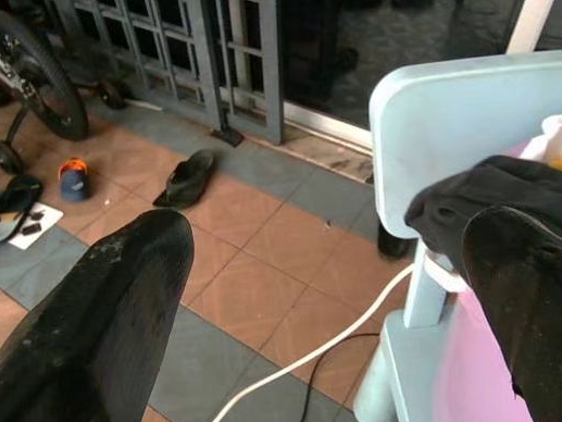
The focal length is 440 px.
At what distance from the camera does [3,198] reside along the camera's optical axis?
1153 mm

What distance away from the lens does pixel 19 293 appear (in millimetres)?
1005

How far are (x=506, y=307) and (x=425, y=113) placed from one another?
0.311m

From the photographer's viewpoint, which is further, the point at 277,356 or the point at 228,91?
the point at 228,91

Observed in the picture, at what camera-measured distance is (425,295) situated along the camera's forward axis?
51.6cm

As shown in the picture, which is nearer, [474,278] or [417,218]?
[474,278]

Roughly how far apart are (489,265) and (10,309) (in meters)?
1.115

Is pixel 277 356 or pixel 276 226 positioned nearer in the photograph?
pixel 277 356

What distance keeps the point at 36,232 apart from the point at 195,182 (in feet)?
1.333

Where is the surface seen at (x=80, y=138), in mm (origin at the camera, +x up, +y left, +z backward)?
(211, 581, -1295)

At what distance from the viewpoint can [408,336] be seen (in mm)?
559

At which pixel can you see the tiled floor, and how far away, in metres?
(267, 264), 1.015 metres

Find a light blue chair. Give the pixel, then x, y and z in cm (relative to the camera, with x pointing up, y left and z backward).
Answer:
[473,112], at (8.5, -16.6, -36.7)

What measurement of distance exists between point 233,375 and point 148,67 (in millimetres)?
929

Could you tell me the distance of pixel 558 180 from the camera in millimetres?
291

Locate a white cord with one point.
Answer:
[291,365]

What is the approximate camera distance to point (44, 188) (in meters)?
1.200

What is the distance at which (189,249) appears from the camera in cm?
10.4

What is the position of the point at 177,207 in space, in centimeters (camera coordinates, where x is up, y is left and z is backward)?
(1.0, 25.9, -111.8)

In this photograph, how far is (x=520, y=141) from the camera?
383 millimetres

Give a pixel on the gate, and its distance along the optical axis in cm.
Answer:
(170, 25), 119.2 cm
